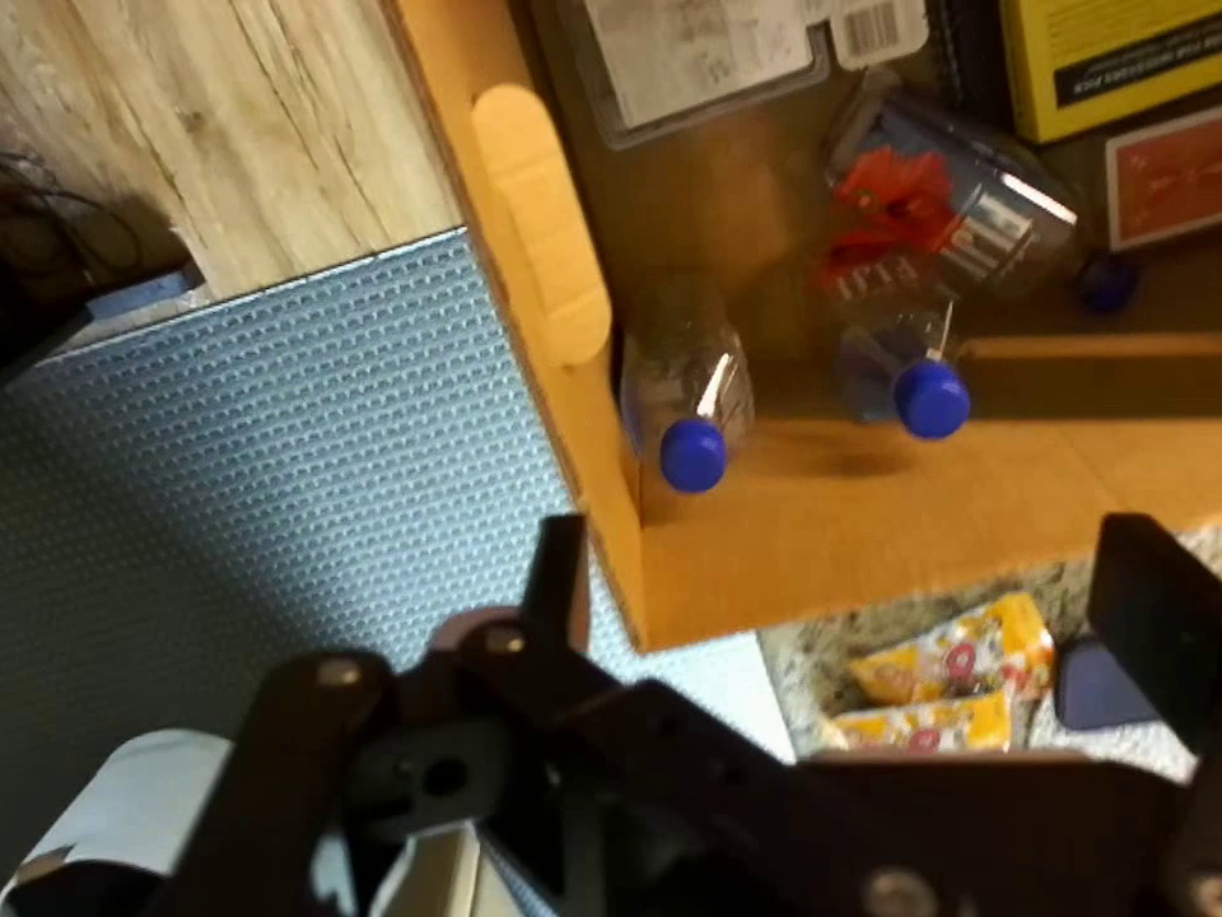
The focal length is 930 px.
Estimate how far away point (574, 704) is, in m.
0.098
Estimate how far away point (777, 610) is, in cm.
36.9
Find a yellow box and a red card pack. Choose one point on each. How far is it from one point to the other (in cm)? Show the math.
Yellow box: at (1164, 64), depth ≈ 46.7 cm
Red card pack: at (1195, 167), depth ≈ 51.7 cm
Offset across the image ≈ 5.7 cm
Depth offset = 51.7 − 46.7 = 5.0 cm
Distance = √(offset across the image² + depth offset²) = √(5.7² + 5.0²) = 7.6 cm
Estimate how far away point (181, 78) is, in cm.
127.4
